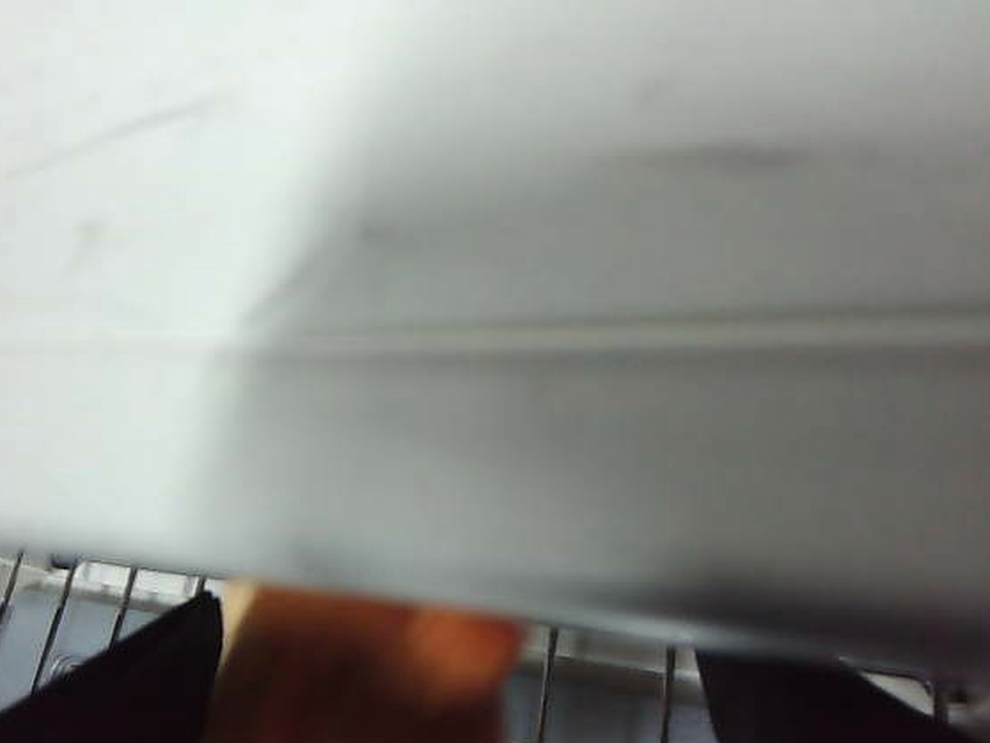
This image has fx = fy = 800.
<question>Lateral offset, tool tip to the bread seen at <355, 727> in mm?</question>
<answer>left: 16 mm</answer>
<question>Vertically, in the gripper's view, how far is the bread seen at <355, 727> from the jaws' center line in mm?</question>
<answer>down: 12 mm</answer>
<question>Work out how far the bread seen at <355, 727> is from the camera's viewpoint.
[1] 340 mm
[2] 579 mm
[3] 117 mm
[4] 199 mm</question>
<answer>3</answer>
